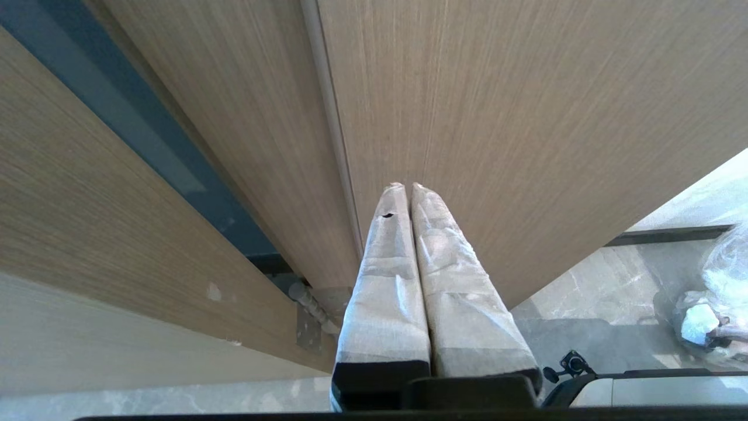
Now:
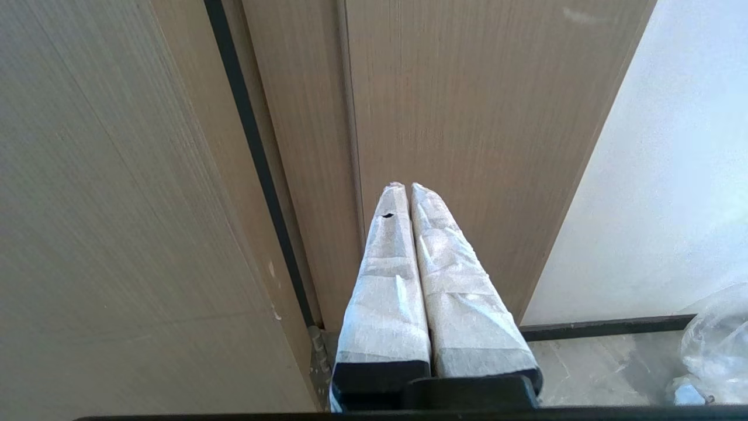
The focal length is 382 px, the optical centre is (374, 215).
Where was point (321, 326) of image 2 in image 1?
[306, 283]
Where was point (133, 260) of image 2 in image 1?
out of view
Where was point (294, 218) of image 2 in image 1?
[246, 199]
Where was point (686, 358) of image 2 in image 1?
[707, 272]
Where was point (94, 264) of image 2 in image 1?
out of view
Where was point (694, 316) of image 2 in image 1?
[729, 228]
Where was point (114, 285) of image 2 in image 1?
out of view
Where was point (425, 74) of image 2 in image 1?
out of view
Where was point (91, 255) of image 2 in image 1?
out of view
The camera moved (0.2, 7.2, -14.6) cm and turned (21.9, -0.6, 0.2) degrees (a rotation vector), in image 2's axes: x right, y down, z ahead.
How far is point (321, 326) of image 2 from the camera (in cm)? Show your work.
In image 1: (306, 283)
Lens distortion: small
Corrected for the turn = (306, 283) rotated by (-21.9, 0.6, -0.2) degrees = (300, 454)
Parallax in y = 454 - 326 = 128 px
Pixels from centre = 454 - 215 = 239 px
Depth = (focal length · move down - pixels from centre · move ahead) / parallax = (382 · 7.2 - 239 · (-14.6)) / 128 = (2750.4 - (-3489.4)) / 128 = 6239.8 / 128 = 48.7 cm
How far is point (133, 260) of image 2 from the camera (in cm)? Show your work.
In image 1: out of view, so can't triangulate
Depth ≈ 28.6 cm
